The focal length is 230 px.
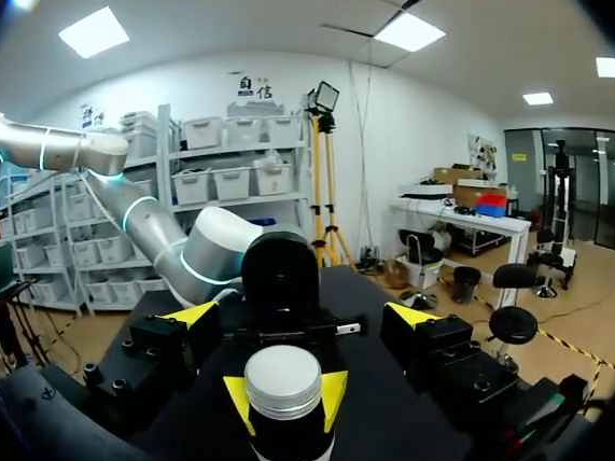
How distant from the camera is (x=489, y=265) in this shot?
2.106m

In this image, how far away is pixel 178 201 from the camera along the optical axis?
147.1cm

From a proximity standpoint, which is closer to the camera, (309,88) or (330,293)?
(330,293)

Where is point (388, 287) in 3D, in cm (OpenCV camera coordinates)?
(80.0, 55.9, 210.4)

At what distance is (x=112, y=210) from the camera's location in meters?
0.344

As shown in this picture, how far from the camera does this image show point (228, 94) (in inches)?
75.36

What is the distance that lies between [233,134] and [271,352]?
1800 mm

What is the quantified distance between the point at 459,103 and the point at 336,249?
10.524 ft

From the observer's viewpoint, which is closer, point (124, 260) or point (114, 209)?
point (114, 209)

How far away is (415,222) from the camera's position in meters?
2.494

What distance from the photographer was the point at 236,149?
161.4 centimetres

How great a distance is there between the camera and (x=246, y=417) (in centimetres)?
8.9

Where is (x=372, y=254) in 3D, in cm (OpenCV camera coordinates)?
(77.6, 29.1, 264.7)

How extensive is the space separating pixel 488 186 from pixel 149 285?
3.722m

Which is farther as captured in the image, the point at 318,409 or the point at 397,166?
the point at 397,166

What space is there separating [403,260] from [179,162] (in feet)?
7.448

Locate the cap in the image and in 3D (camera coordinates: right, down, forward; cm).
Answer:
(284, 381), at (-1.0, 7.2, 9.0)

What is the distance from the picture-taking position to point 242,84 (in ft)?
6.328
